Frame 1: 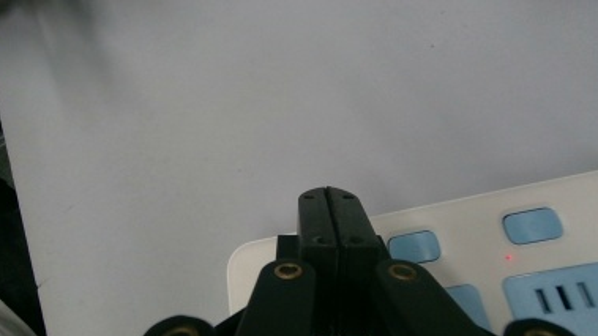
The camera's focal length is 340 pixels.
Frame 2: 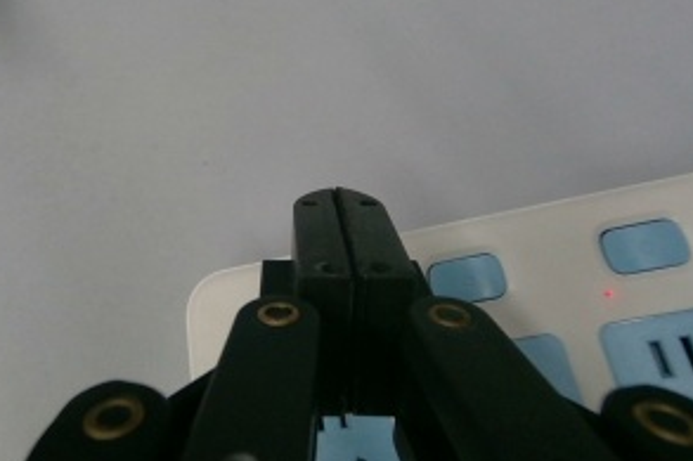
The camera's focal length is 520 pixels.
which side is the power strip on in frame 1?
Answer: right
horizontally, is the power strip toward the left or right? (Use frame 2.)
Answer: right
